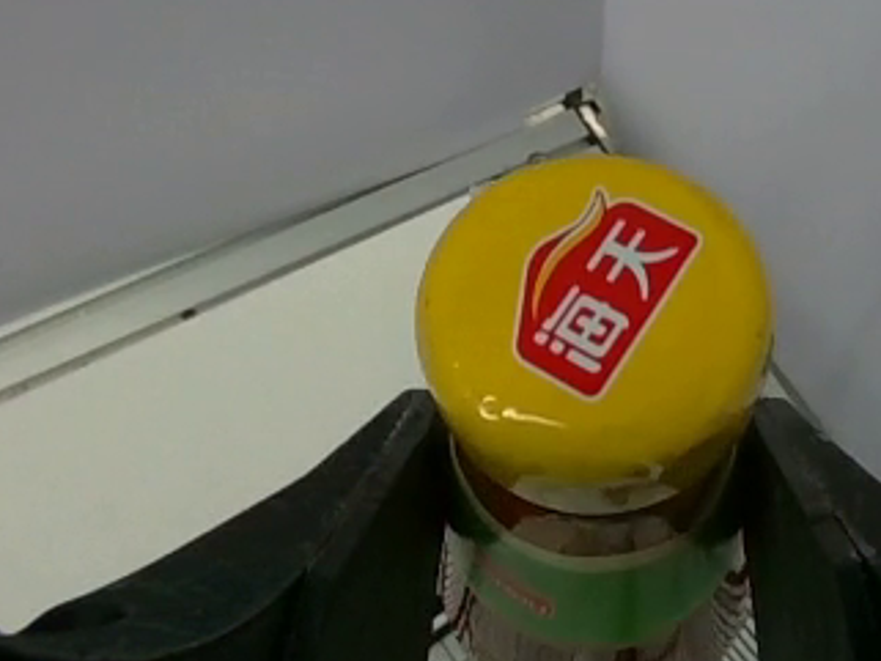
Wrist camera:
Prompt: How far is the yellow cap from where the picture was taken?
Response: Estimated at 111 mm.

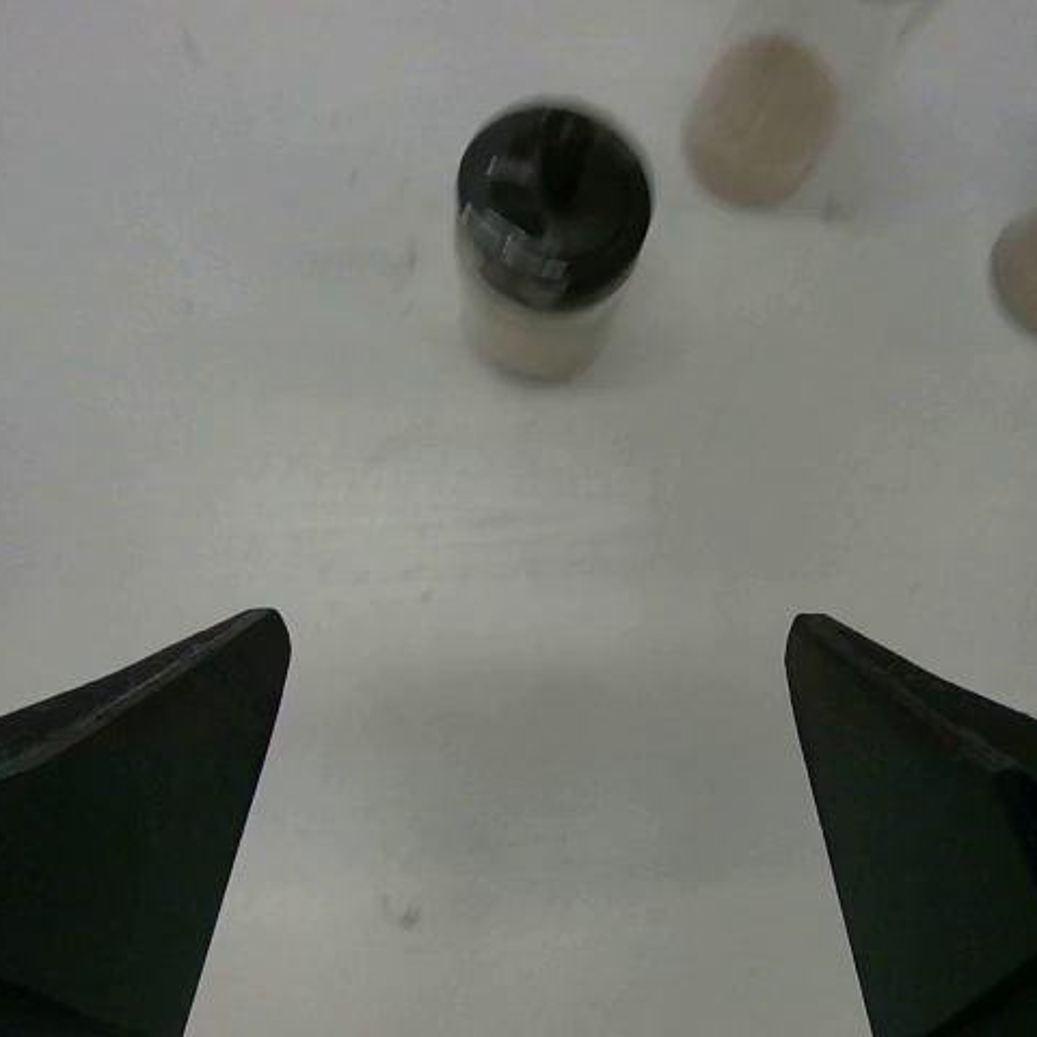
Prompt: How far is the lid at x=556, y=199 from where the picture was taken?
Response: Estimated at 276 mm.

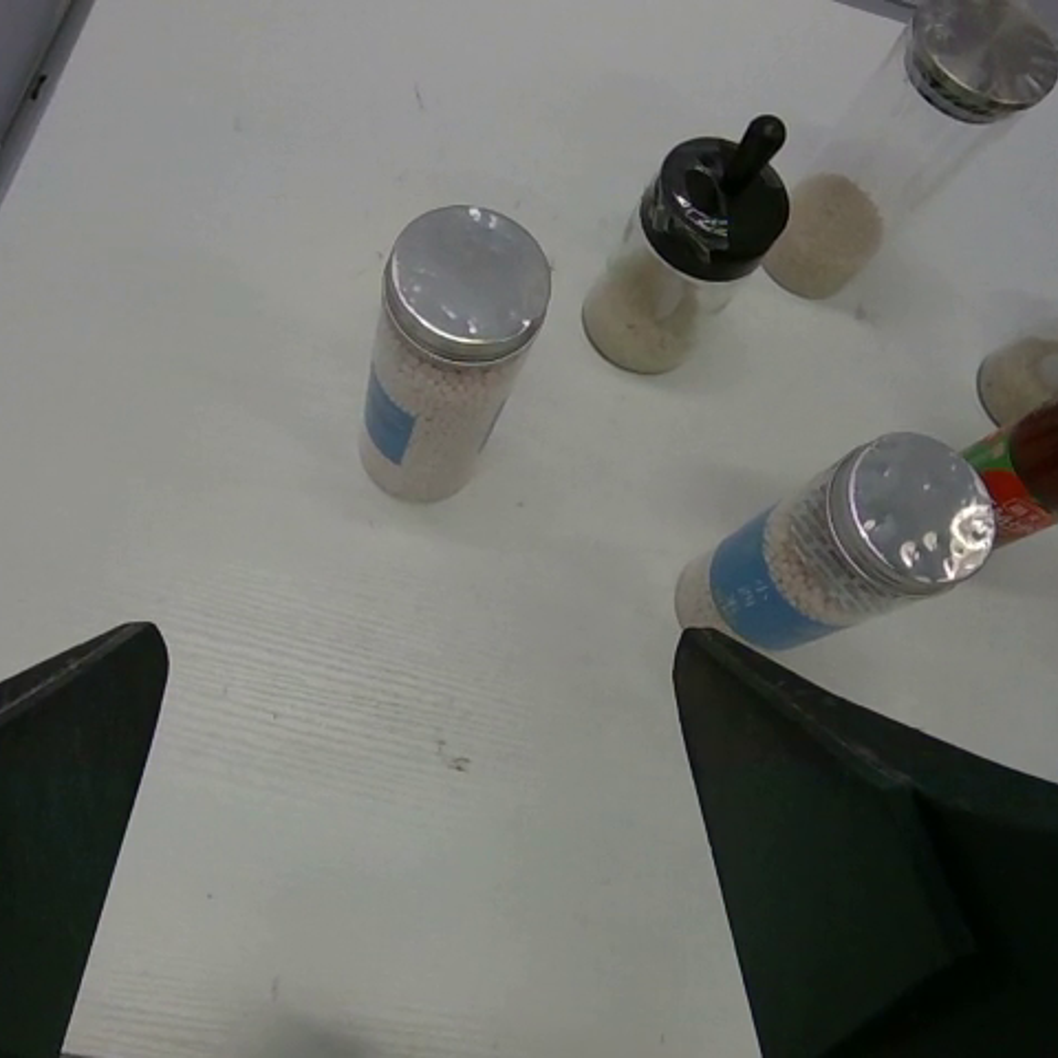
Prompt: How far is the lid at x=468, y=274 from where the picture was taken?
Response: Estimated at 287 mm.

